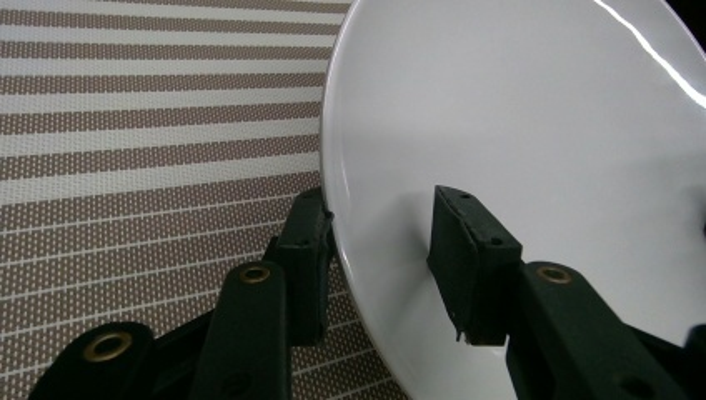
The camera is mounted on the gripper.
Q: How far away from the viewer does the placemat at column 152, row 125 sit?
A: 17.2 cm
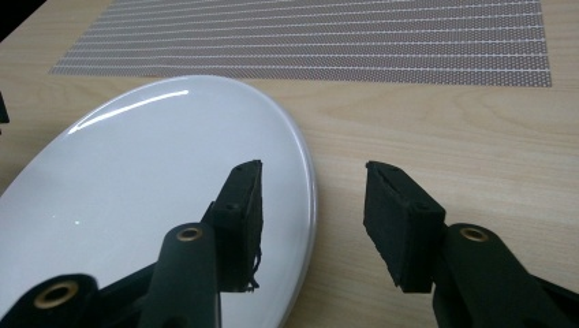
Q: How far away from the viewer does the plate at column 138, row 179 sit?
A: 19.9 cm
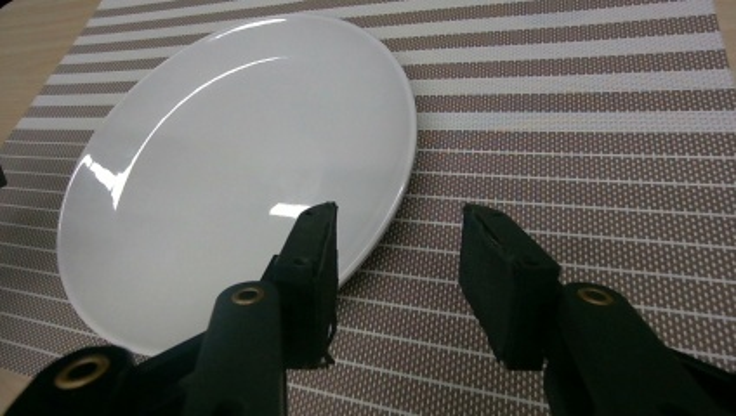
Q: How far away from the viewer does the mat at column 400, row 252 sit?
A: 16.5 cm
